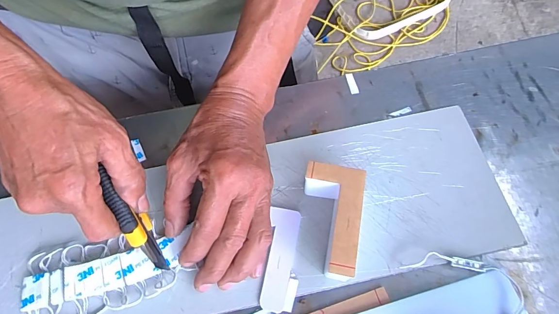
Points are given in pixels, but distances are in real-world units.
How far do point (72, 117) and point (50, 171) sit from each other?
37 millimetres

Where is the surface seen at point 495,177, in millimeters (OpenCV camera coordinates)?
(199, 19, 317)

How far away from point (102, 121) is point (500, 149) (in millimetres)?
343

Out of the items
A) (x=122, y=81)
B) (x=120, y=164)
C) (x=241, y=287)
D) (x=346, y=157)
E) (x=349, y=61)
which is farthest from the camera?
(x=349, y=61)

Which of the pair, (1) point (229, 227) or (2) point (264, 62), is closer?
(1) point (229, 227)

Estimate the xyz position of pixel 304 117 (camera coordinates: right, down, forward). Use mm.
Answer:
(26, -39, 348)

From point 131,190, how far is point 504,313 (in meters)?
0.30

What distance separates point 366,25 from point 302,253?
1.29 metres

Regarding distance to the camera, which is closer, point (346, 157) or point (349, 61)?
point (346, 157)

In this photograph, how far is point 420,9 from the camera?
4.497 feet

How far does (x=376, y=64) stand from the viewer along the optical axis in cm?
130.7

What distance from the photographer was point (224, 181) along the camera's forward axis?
24.5 centimetres

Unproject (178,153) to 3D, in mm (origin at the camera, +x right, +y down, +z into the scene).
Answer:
(-81, -3, 275)

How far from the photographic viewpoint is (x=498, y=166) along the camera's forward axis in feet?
1.05

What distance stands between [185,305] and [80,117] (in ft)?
0.54

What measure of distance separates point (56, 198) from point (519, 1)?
5.547 feet

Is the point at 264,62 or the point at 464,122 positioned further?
the point at 464,122

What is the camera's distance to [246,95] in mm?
292

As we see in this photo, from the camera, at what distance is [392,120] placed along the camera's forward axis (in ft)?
1.11

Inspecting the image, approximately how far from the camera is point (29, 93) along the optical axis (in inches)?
8.59

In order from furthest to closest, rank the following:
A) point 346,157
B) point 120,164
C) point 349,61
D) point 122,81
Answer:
point 349,61
point 122,81
point 346,157
point 120,164

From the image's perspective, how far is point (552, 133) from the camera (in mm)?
330

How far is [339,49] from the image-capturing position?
1311 millimetres
